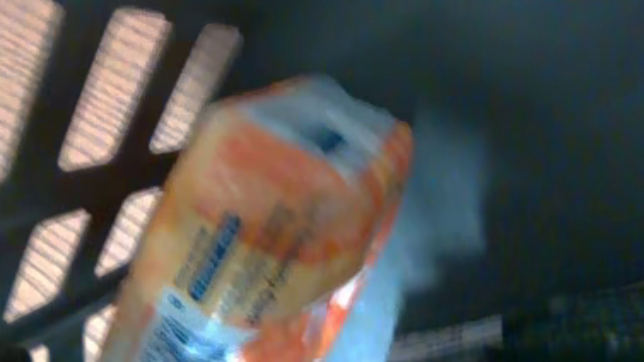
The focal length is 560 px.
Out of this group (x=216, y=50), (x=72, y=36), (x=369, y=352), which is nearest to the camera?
(x=72, y=36)

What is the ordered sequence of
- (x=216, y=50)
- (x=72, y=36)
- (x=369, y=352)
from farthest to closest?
(x=369, y=352) > (x=216, y=50) > (x=72, y=36)

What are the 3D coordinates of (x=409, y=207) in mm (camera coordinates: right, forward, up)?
(18, 123, -6)

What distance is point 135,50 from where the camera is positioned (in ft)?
0.256

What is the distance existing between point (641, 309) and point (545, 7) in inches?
2.23

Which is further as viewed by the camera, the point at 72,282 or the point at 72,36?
the point at 72,282

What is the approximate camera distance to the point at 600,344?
0.325 ft

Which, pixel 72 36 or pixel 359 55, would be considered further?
pixel 359 55

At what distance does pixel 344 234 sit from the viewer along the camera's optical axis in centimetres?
7.6

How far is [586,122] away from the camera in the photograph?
0.364ft

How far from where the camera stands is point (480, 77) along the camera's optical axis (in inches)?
4.46

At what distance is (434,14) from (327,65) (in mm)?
23

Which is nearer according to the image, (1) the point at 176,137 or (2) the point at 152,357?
(2) the point at 152,357

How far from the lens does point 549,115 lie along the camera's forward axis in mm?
112

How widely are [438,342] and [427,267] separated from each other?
16 mm

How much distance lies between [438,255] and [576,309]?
2.7 cm

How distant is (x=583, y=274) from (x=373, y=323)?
45 mm

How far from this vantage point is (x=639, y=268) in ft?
0.376

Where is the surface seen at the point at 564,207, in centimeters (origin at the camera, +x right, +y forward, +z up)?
(4.7, 11.5, -0.5)

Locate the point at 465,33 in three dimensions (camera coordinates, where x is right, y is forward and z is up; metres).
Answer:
(0.027, 0.112, 0.028)

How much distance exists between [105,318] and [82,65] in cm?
6.9

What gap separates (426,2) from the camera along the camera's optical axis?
11.1 centimetres

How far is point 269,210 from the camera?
7.2 centimetres
